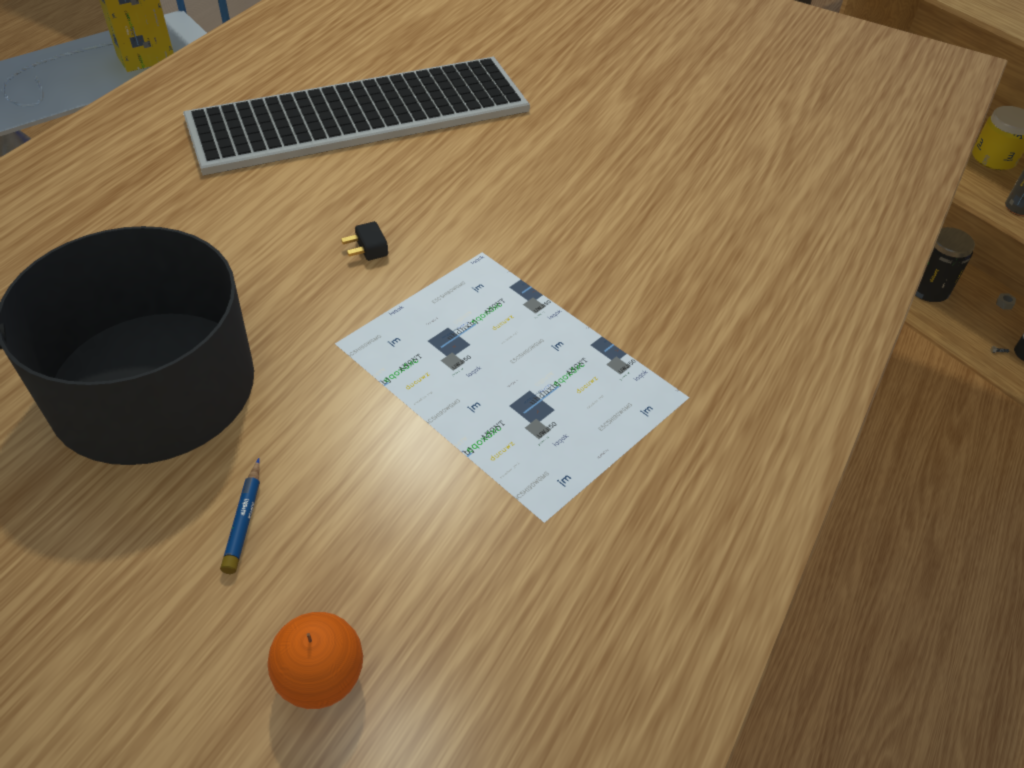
please estimate depth for the marker at <241, 521>
A: 40.0 cm
B: 76.6 cm
Answer: B
please estimate depth for the keyboard at <350, 114>
A: 116.7 cm
B: 163.4 cm
Answer: A
please estimate depth for the spot at <45, 700>
A: 106.9 cm
B: 42.4 cm
C: 67.3 cm
Answer: C
please estimate depth for the plug at <368, 241>
A: 66.0 cm
B: 149.6 cm
C: 225.2 cm
D: 99.4 cm
Answer: D
please estimate depth for the spot at <46, 148>
A: 162.6 cm
B: 112.1 cm
Answer: B
